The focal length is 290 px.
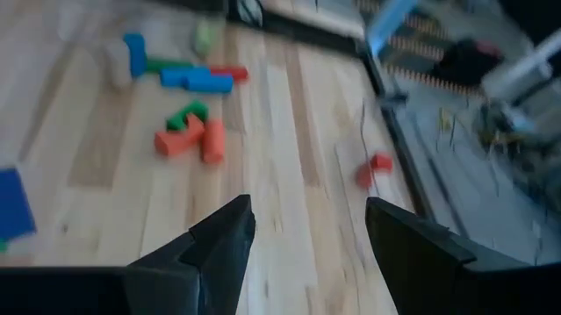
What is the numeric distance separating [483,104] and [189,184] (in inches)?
154.10

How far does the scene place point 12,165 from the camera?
0.317 metres

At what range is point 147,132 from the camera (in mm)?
400

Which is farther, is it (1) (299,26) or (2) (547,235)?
(2) (547,235)

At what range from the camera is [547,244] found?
2334 mm

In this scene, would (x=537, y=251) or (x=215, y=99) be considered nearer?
(x=215, y=99)

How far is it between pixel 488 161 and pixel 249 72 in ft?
10.091

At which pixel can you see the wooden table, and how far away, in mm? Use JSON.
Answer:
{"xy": [272, 114], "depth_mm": 511}

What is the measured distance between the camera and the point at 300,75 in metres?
0.603

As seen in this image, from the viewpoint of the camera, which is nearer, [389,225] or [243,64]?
[389,225]

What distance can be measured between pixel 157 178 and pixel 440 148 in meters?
2.705

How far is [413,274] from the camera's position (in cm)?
7.4

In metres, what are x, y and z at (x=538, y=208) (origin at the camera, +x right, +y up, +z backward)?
(2.439, -0.481, -2.616)

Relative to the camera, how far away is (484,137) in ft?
9.858

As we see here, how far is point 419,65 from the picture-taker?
3107 mm

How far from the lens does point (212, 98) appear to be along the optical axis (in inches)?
18.80

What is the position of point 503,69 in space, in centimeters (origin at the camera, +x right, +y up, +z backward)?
(281.9, 111.2, -352.3)

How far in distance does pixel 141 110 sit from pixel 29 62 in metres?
0.153
